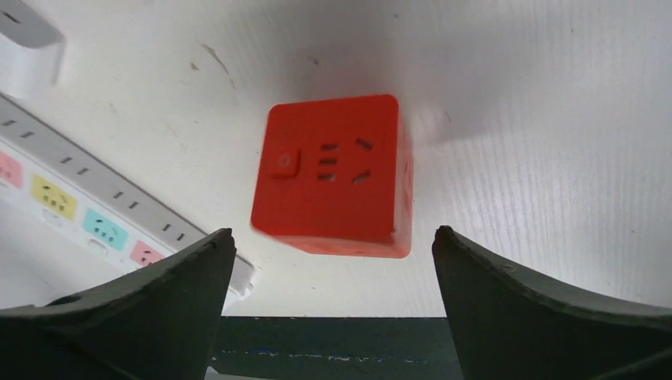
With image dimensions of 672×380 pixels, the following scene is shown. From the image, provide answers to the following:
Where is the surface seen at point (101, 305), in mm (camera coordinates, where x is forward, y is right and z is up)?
(68, -47, -24)

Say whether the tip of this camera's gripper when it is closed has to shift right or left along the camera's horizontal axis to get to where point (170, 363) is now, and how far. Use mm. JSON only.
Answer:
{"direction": "left", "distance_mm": 44}

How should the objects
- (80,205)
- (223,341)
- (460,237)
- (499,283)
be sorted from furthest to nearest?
(223,341) → (80,205) → (460,237) → (499,283)

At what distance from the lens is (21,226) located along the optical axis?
35.6 centimetres

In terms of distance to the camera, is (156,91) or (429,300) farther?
(429,300)

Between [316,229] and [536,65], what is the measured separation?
0.125 metres

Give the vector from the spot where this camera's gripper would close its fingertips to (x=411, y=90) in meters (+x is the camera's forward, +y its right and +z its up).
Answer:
(0.027, 0.039, 0.068)

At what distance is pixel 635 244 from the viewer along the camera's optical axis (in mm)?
198

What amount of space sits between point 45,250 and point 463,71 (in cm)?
45.2

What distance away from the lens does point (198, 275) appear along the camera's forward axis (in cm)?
10.9

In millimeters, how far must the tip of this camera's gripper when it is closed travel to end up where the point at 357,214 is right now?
24

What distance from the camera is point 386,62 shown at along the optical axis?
171 millimetres

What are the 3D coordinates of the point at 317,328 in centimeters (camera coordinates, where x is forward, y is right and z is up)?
(33.6, -1.9, -13.8)

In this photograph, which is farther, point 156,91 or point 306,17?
point 156,91

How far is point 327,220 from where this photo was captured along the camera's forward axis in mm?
132

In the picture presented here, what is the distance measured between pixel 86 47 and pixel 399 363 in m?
0.361

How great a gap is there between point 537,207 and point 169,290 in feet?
0.639

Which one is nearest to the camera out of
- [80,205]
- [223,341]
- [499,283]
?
[499,283]

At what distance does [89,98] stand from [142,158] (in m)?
0.050

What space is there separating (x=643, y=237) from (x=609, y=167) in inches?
2.21

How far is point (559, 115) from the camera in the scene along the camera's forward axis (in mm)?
167

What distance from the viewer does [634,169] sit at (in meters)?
0.174

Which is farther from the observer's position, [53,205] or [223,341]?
[223,341]

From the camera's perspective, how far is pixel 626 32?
5.59 inches

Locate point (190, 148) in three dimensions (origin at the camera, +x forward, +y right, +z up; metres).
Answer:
(0.234, -0.100, 0.027)

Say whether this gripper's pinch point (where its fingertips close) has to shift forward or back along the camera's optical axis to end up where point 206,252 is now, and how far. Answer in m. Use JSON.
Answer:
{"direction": "back", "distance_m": 0.033}

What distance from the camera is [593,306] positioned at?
64mm
